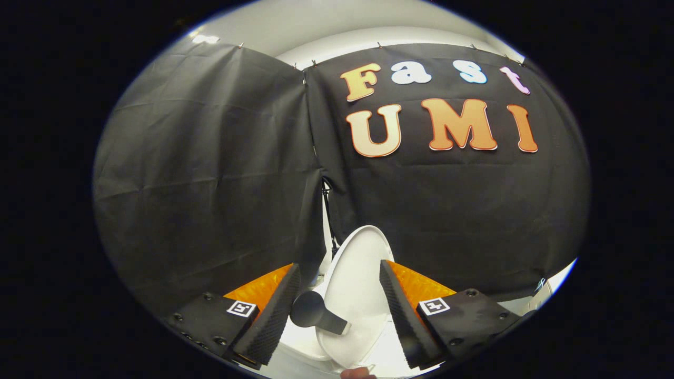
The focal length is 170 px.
What depth does the camera see the spot at (300, 208) at?
A) 102.7 cm
B) 199.4 cm
A
Is distance camera to the spot at (398, 253) smaller than 200 cm?
A) Yes
B) No
A
Which one's nearer, the spot at (380, 72) or the spot at (296, 99)?
A) the spot at (296, 99)
B) the spot at (380, 72)
B
